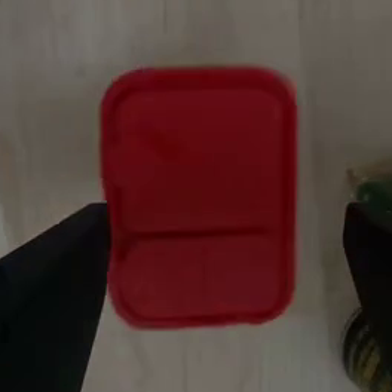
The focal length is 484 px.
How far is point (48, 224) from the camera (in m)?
0.194
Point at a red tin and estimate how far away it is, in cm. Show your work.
Location: (201, 194)
Edge pixels: (198, 67), (198, 327)
Size in the image = 327 - 67 = 260 px
Physical size ≈ 6.4 cm
Depth = focal length × physical size / size in the image = 484 × 6.4 / 260 = 11.9 cm
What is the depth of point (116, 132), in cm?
11.2
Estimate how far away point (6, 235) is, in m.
0.193
